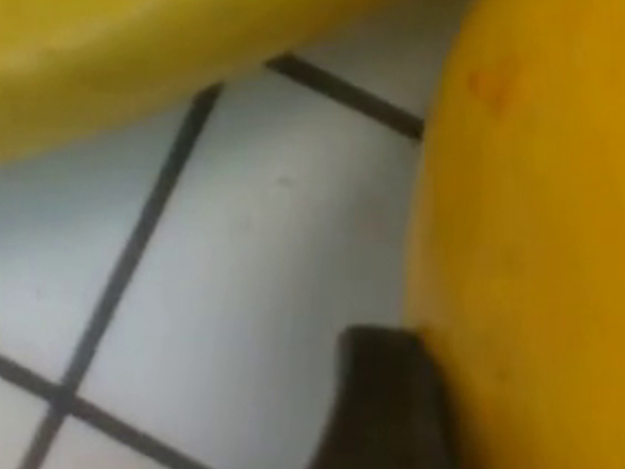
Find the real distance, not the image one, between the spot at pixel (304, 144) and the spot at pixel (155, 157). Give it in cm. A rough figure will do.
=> 2
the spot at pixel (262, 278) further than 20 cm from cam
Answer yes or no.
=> No.
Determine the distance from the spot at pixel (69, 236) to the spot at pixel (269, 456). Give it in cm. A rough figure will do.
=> 4
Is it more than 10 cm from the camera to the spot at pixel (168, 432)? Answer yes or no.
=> Yes.
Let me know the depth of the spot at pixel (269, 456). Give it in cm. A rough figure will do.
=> 16
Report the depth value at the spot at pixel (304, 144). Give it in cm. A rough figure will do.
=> 15
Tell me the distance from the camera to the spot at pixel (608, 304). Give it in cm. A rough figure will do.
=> 9
